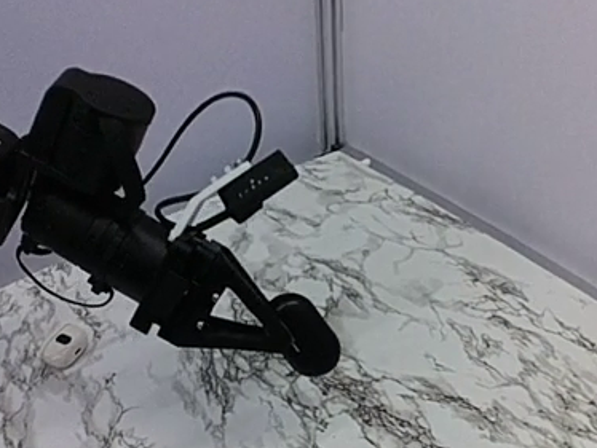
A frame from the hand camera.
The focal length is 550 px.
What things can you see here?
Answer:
A black robot arm, cables, a small white object, a marble-patterned surface and plain panels.
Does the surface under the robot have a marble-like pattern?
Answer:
Yes, it is pale with dark marble-like veins.
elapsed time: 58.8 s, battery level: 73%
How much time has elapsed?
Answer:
58.8 s
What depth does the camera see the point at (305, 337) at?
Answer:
about 14.6 in
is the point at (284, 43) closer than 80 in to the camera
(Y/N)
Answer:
Y
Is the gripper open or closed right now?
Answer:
The gripper looks closed, with its fingertips together.
